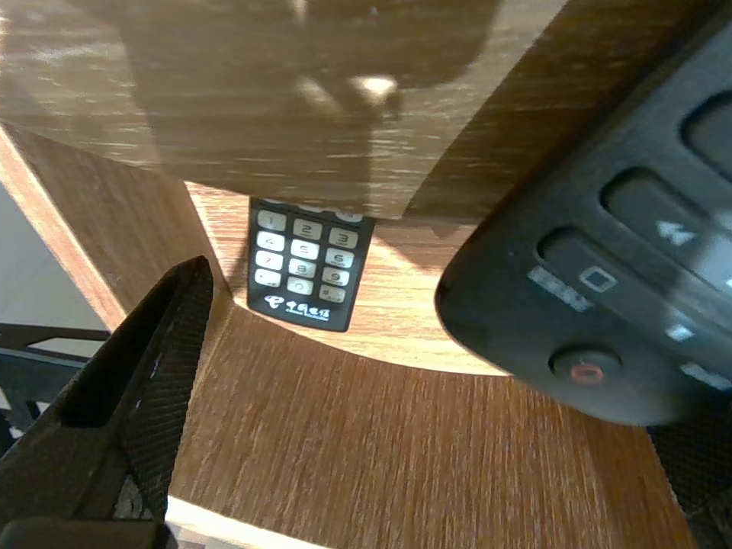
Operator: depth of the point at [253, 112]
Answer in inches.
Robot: 2.6 inches.
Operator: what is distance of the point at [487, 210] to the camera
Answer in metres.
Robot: 0.074 metres.
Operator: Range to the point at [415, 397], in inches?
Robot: 10.6 inches.
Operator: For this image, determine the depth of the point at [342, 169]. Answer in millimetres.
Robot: 72 millimetres.
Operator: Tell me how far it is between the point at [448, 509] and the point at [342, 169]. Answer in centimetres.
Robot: 20.5 centimetres.
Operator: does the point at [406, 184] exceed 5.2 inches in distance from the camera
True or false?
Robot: False.
